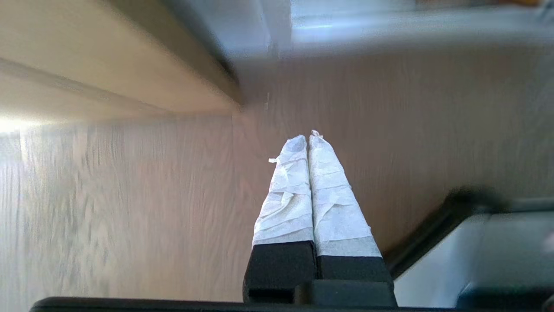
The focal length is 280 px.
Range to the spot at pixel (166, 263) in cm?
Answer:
Depth: 66.2 cm.
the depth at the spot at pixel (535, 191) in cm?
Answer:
Depth: 61.4 cm.
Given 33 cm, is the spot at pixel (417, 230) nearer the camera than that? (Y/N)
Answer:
N.
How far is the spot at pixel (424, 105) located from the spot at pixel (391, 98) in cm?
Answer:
Somewhere around 7.6 cm.
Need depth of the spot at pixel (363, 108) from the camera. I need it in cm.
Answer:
That's 63.3 cm.
